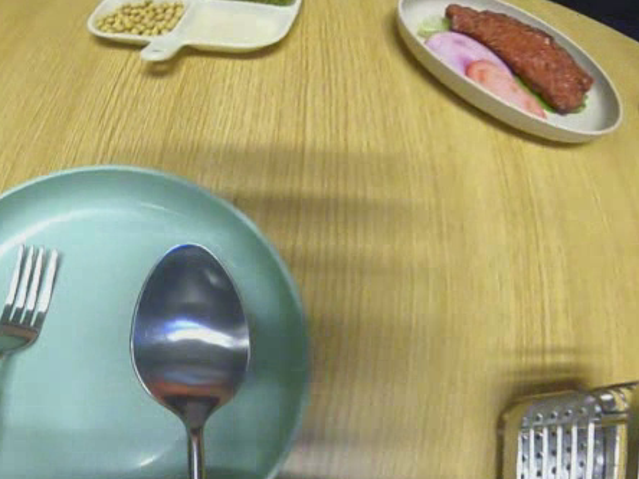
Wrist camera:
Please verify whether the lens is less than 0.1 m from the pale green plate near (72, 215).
No.
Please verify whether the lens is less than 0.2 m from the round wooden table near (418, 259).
No.
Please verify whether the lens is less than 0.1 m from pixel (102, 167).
No.
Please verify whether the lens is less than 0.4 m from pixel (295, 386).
Yes.
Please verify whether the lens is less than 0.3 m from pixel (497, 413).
Yes.
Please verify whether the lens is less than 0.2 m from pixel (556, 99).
No.
